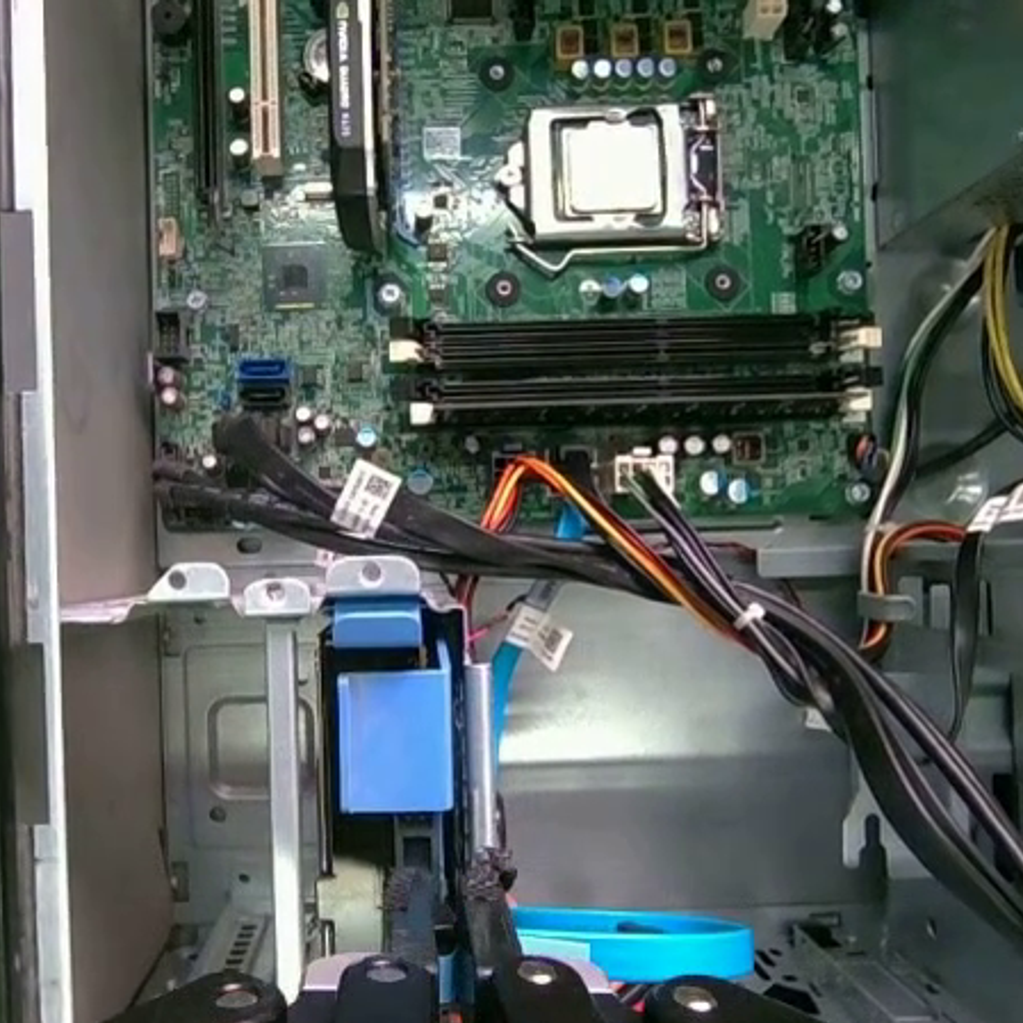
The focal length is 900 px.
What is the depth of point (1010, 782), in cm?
30.7
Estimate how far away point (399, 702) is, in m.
0.17
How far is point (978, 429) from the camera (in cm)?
31.4
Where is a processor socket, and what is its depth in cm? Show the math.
Position in the image: (600, 176)
Edges: (500, 185), (718, 171)
Size in pixels = sqrt((718 - 500)^2 + (185 - 171)^2) = 218 px
Actual size ≈ 7.5 cm
Distance from the camera = focal length * actual size / size in pixels = 900 * 7.5 / 218 = 31.0 cm
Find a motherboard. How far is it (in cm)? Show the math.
Position in the image: (472, 233)
Edges: (153, 259), (864, 259)
Size in pixels = 864 - 153 = 711 px
Actual size ≈ 24.3 cm
Distance from the camera = focal length * actual size / size in pixels = 900 * 24.3 / 711 = 30.8 cm
